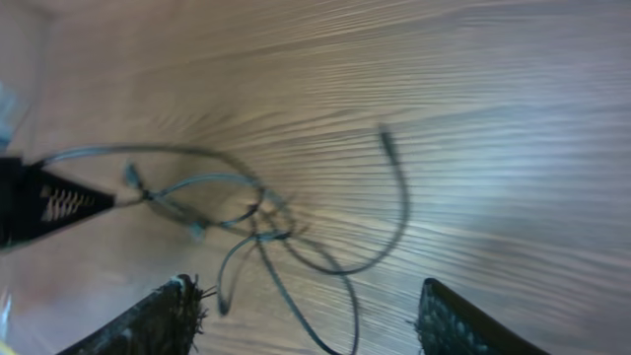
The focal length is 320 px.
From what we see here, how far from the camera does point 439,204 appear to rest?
31.5 cm

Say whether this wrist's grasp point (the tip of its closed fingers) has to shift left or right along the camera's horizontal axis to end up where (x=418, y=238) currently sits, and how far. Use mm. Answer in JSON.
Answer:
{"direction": "right", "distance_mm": 107}

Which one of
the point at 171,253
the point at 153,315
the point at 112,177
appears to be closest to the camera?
the point at 153,315

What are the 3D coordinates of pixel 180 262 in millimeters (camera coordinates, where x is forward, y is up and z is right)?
(491, -134, -203)

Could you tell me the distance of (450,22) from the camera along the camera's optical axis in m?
0.324

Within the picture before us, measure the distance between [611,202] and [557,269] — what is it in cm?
6.7

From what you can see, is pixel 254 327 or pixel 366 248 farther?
pixel 254 327

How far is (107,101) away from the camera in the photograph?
0.637 m

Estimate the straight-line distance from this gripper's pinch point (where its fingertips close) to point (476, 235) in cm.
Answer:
25.4

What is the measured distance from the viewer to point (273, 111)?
0.427 metres

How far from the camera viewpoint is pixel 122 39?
2.064 feet

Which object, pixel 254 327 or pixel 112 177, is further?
pixel 112 177

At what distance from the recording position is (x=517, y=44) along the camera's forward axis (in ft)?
0.960

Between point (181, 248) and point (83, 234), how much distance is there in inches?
11.94

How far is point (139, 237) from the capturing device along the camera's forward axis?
1.801ft

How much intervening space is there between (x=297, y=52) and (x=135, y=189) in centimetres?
37.8

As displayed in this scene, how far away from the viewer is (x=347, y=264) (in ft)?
1.172

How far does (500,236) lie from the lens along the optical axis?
0.287 m

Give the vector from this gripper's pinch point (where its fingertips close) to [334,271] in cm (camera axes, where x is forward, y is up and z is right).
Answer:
(26.9, -7.4, 2.5)

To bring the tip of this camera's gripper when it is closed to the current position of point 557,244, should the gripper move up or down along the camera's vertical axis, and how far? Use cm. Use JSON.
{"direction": "down", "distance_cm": 2.2}

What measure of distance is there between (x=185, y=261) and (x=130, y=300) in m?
0.159

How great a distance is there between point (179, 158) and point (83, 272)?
350mm

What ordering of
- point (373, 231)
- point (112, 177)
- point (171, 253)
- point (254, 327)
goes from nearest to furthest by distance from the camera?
1. point (373, 231)
2. point (254, 327)
3. point (171, 253)
4. point (112, 177)

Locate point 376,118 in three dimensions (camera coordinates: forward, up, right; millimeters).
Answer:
(355, 63, 70)

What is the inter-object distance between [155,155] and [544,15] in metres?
0.555

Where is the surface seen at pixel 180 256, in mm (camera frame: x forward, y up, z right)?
(492, -125, -204)

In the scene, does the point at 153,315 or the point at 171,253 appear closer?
the point at 153,315
